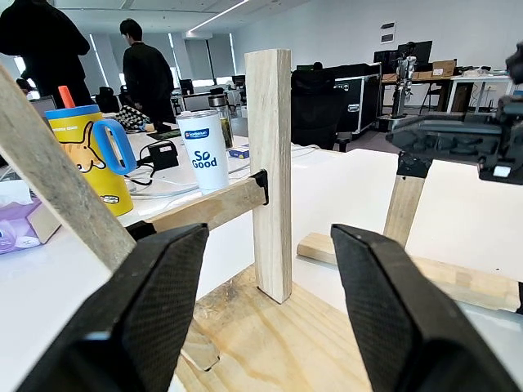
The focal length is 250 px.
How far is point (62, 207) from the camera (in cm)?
10.9
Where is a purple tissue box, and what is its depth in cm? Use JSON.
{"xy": [28, 224], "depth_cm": 41.2}
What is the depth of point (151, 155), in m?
0.75
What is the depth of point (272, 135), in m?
0.20
